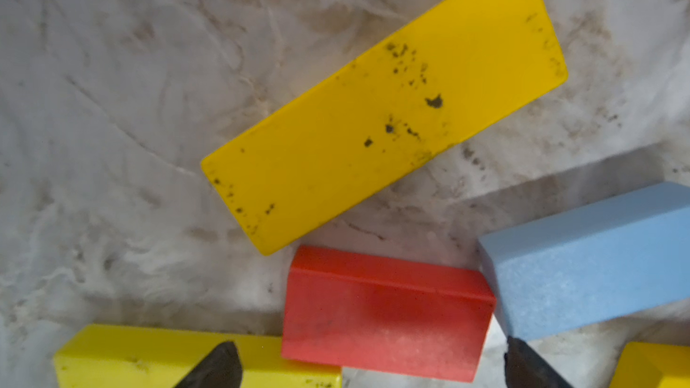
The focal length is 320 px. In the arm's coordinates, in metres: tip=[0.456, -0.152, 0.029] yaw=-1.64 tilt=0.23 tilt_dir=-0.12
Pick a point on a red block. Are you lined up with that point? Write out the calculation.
Red block: at (385, 314)
Going straight down, the gripper lands at: (371, 350)
Offset right in the image ≈ 0.004 m
Offset up in the image ≈ 0.011 m
Image right, in the arm's axes = (cos(yaw), sin(yaw)) = (cos(-1.64), sin(-1.64)) = (-0.069, -0.998)
Image up, in the arm's axes = (-sin(yaw), cos(yaw)) = (0.998, -0.069)
Move = offset right × image right + offset up × image up = 0.004 × (-0.069, -0.998) + 0.011 × (0.998, -0.069) = (0.011, -0.005) m
Goal = tip + move = (0.456, -0.152) + (0.011, -0.005) = (0.467, -0.157) m
Length of the move = √(0.011² + (-0.005)²) = 0.012 m
Lined up (within 0.02 m)? 0.012 < 0.02, so yes
